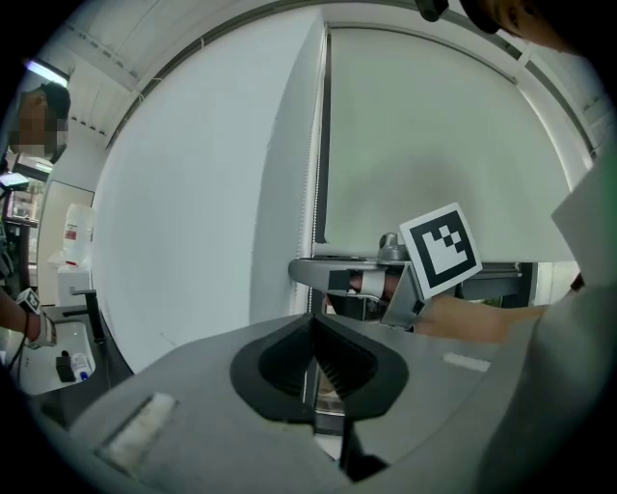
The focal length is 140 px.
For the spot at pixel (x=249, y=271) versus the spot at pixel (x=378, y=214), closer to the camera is the spot at pixel (x=249, y=271).
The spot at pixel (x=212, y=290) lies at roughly 11.4 cm from the camera.
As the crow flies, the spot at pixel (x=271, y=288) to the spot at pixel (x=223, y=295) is 4.5 cm.
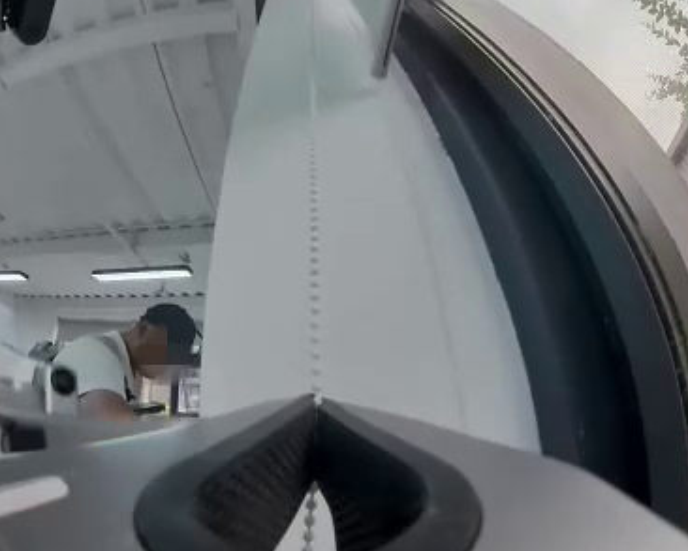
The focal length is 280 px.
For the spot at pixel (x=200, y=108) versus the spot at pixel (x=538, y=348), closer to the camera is the spot at pixel (x=538, y=348).
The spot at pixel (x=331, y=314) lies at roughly 19.1 cm from the camera.
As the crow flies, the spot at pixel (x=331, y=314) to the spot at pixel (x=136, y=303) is 406.6 cm.
